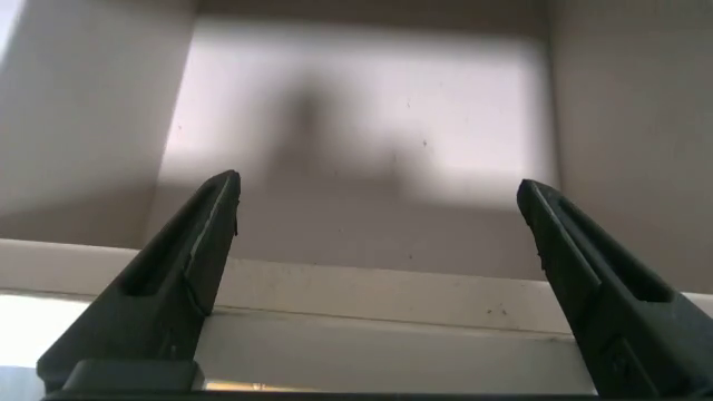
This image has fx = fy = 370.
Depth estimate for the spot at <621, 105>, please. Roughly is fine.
23 centimetres
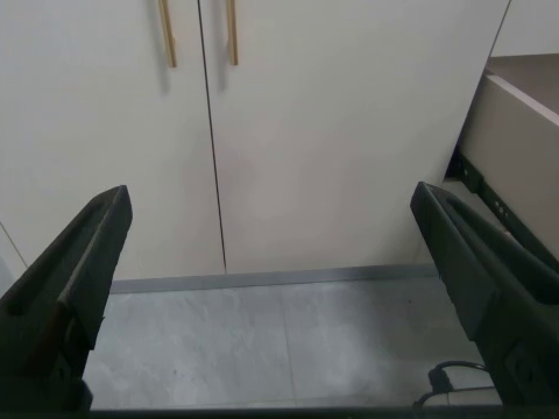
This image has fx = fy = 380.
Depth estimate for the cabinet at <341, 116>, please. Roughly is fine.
60 centimetres
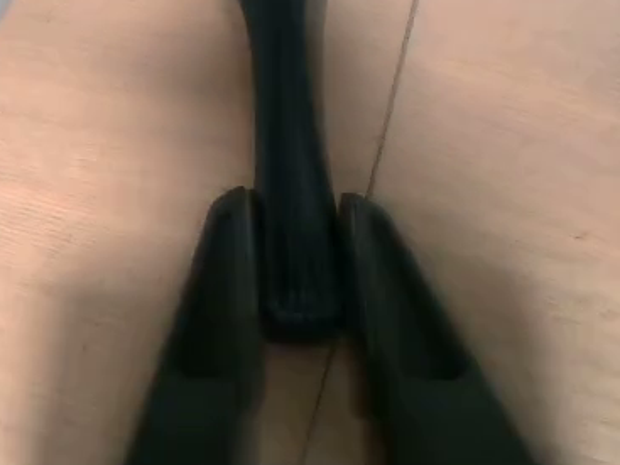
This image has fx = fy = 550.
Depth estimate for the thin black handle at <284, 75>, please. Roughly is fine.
14 centimetres
